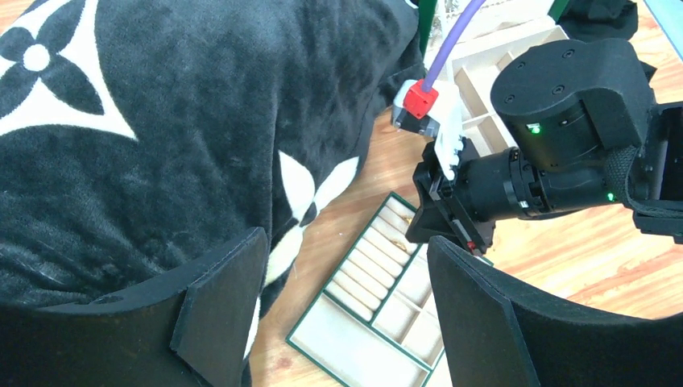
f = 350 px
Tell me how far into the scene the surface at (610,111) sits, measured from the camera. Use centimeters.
I'd say 18.0 cm.
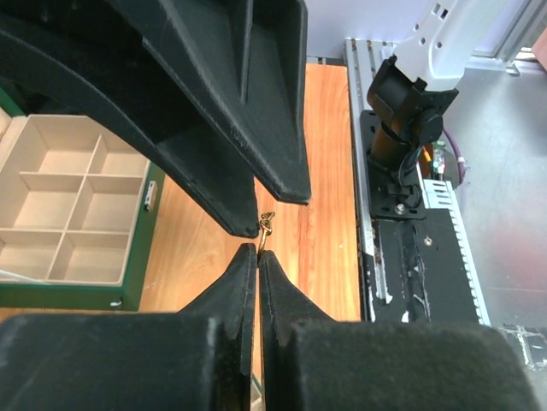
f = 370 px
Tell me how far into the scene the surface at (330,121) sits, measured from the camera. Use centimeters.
I'd say 57.2 cm.
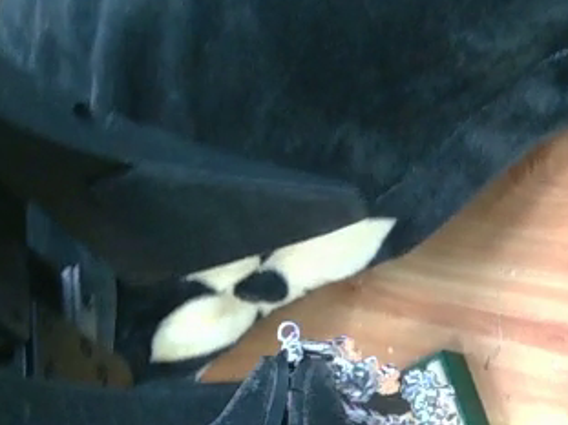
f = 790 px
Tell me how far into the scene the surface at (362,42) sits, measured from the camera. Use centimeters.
I'd say 34.8 cm.
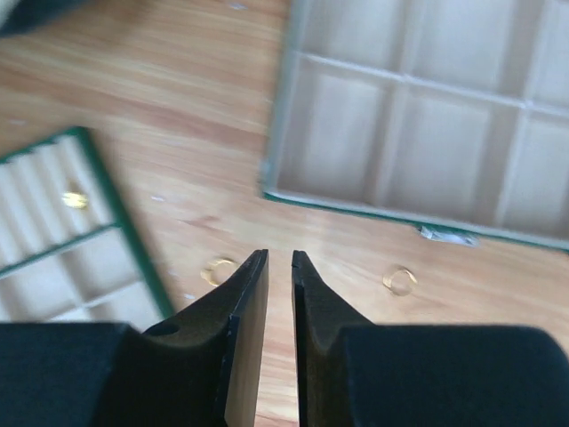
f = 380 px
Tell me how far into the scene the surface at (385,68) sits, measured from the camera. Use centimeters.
I'd say 25.8 cm.
